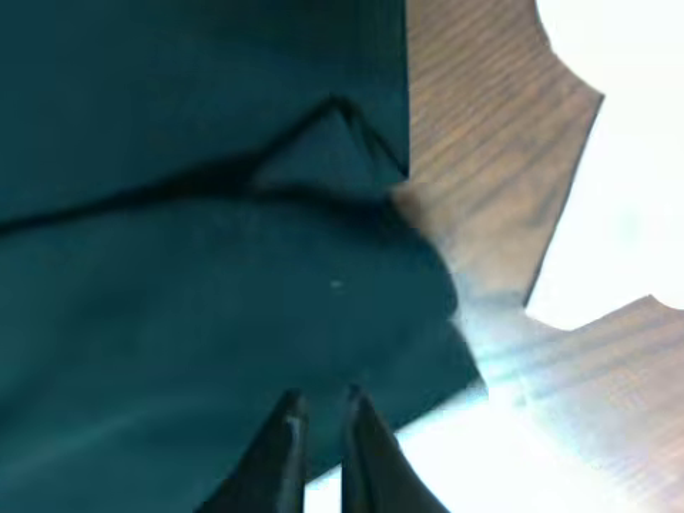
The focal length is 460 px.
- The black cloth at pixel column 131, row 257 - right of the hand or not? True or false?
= false
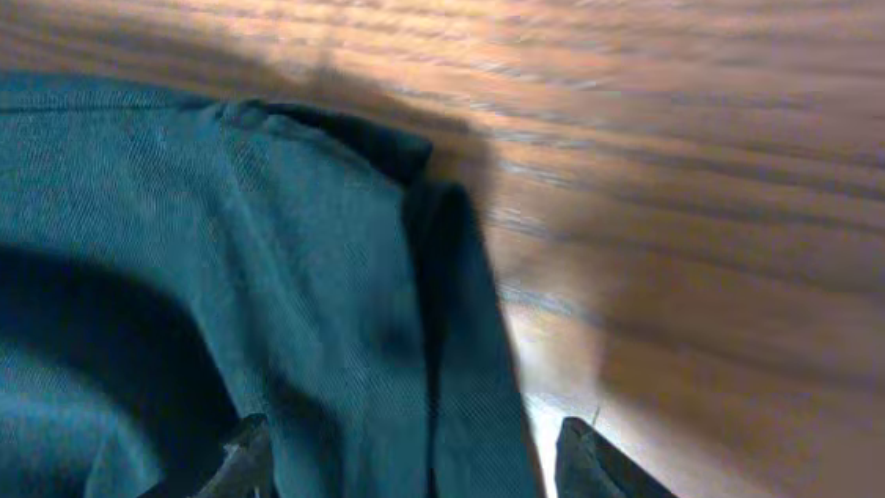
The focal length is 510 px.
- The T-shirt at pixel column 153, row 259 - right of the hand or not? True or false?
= false
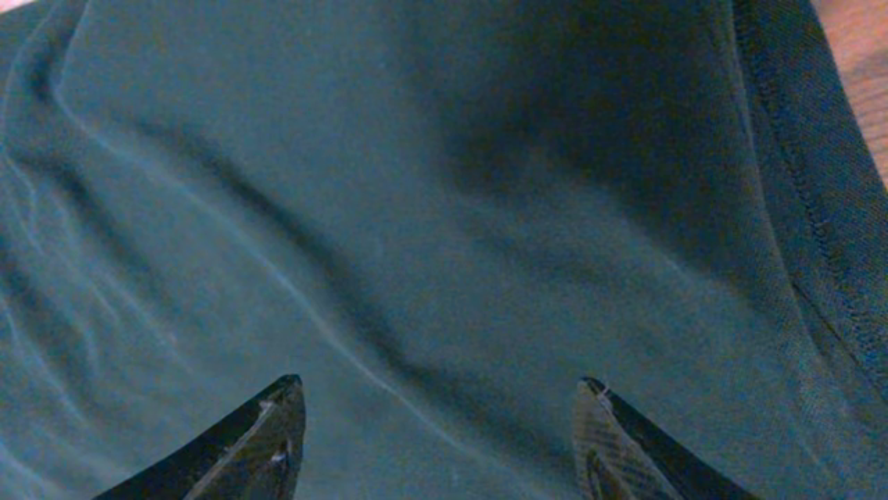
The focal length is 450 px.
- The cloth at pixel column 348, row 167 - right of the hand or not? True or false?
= false
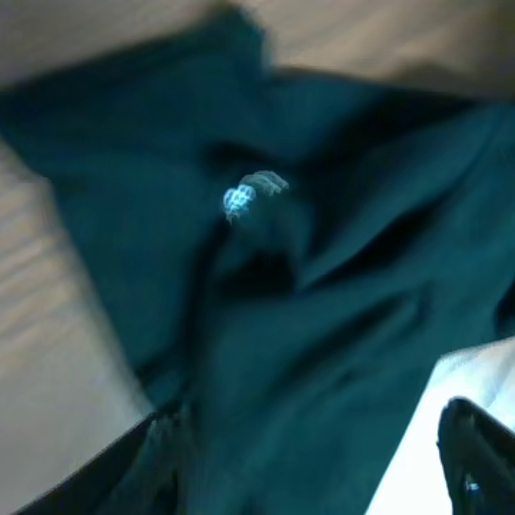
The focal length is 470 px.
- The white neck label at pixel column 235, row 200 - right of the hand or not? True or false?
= false
